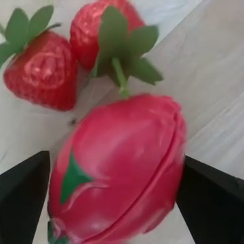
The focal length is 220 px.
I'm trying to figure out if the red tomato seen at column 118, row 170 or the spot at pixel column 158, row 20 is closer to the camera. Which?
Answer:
the red tomato seen at column 118, row 170
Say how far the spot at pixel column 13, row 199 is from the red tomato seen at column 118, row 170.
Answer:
approximately 34 mm
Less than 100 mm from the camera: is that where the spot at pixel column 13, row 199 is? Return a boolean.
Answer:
true
